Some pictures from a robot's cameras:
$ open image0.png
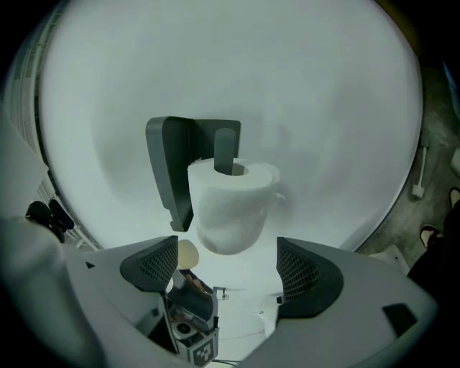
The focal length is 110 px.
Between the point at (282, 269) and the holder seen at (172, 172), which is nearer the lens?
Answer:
The point at (282, 269)
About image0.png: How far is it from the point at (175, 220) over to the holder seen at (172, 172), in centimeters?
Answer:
7.0 cm
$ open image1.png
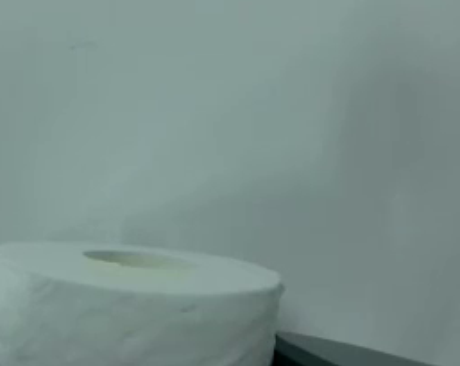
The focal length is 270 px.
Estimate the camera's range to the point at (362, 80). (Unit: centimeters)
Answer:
19.4 cm
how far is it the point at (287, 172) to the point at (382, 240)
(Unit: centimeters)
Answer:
9.3 cm
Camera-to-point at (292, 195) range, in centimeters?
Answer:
17.7 cm
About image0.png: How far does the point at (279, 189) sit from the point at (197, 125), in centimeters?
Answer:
20.1 cm
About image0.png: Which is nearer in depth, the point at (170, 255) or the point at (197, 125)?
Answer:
The point at (170, 255)
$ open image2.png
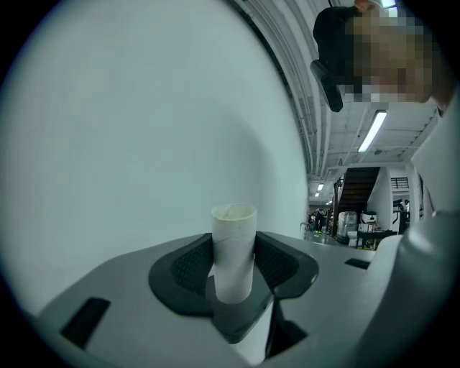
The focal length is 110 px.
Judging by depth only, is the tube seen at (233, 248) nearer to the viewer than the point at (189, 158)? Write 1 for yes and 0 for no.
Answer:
1
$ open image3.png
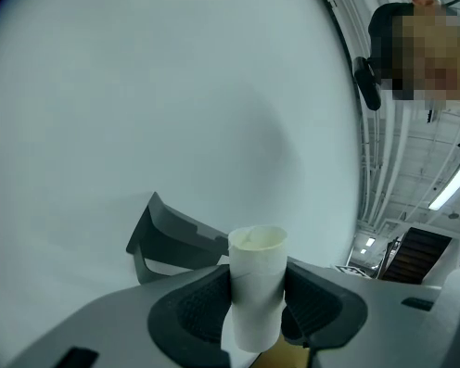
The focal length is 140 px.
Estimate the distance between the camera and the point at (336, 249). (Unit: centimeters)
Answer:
122.7 cm
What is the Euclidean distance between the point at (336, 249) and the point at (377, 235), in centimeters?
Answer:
341.0 cm
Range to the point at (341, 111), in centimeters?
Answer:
64.0 cm
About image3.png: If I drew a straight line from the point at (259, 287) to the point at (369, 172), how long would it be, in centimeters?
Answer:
216.7 cm
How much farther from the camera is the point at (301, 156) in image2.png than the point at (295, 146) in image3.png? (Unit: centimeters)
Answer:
107.0 cm
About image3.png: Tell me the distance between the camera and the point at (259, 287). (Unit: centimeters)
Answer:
7.0 cm
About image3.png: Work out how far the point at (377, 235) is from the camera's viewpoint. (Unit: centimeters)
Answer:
255.9 cm
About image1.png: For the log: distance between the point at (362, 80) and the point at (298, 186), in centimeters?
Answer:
9.3 cm
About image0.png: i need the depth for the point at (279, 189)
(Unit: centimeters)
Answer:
21.9 cm
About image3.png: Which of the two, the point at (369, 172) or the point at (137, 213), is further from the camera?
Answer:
The point at (369, 172)
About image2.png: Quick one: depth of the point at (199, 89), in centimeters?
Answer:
14.1 cm
